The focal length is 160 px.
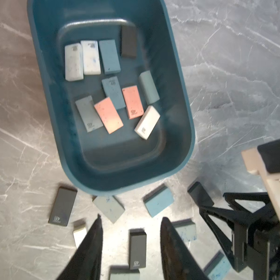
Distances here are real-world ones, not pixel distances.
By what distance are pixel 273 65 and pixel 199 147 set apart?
0.25 m

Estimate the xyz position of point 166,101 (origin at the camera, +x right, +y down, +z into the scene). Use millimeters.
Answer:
(41, -55, 241)

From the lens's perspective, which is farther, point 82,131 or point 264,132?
point 264,132

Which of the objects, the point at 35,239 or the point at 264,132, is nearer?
the point at 35,239

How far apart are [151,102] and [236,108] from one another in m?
0.18

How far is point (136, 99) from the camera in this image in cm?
24.4

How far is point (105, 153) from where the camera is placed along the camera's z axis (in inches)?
9.26

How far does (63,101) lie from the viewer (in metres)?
0.21

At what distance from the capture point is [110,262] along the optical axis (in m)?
0.23

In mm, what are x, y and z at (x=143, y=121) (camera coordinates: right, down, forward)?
(5, -27, 237)

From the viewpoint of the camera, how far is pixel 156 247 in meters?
0.25

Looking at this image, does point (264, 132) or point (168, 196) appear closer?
point (168, 196)

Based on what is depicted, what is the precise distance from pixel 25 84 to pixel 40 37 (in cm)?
7.4

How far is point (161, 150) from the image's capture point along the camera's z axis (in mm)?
255

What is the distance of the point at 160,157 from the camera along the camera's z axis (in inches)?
9.68

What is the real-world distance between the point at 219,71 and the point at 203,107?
0.251 feet

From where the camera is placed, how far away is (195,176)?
0.918 ft
